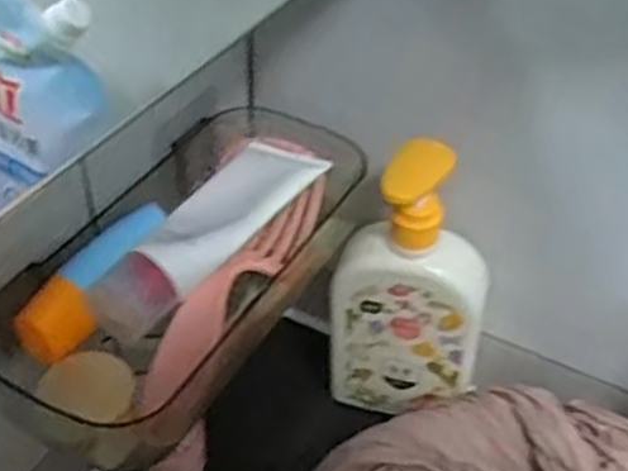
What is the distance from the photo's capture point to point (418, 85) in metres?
0.503

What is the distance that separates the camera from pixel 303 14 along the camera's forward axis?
516 mm

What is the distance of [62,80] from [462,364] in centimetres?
34.0

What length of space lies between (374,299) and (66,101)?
0.854ft

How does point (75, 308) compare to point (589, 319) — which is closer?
point (75, 308)

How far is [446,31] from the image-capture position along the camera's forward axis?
465 millimetres

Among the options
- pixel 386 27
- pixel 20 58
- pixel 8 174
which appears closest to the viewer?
pixel 386 27

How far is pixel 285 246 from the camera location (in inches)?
19.40

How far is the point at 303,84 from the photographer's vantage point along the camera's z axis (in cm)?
54.9

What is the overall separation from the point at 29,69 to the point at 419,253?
0.305 metres

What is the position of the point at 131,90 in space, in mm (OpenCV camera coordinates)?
(-138, -110, 647)

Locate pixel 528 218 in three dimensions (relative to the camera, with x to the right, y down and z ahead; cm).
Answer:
(13.5, -1.1, 52.4)

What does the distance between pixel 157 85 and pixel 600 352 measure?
372mm

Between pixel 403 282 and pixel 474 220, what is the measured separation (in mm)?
67

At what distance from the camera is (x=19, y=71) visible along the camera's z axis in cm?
60.6

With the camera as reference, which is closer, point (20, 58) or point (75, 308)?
point (75, 308)

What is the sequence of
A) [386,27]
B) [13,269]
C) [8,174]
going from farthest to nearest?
1. [8,174]
2. [386,27]
3. [13,269]

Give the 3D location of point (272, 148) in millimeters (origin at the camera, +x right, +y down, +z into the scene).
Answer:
(-26, -54, 531)

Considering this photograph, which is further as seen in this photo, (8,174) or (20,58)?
(8,174)

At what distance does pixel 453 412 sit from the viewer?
55.4 cm

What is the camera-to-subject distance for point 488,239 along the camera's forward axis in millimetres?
555

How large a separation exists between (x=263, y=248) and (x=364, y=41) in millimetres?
138

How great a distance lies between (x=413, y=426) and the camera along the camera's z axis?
1.809 ft
